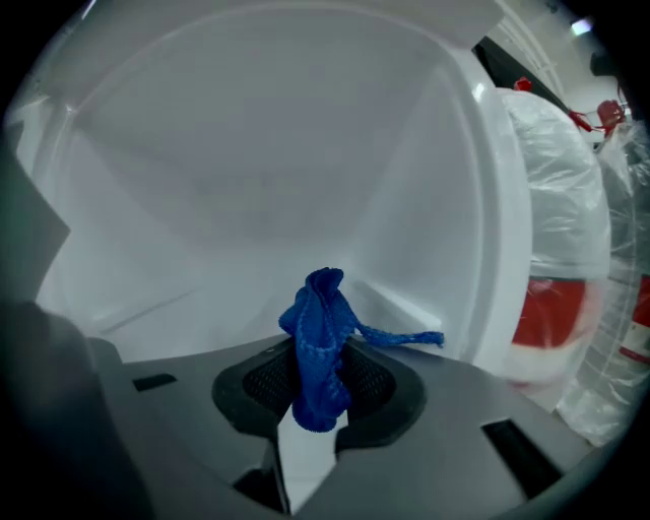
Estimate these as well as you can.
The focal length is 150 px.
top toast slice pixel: No top toast slice visible.
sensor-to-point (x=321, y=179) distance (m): 0.178
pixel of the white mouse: Not found.
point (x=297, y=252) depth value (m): 0.196
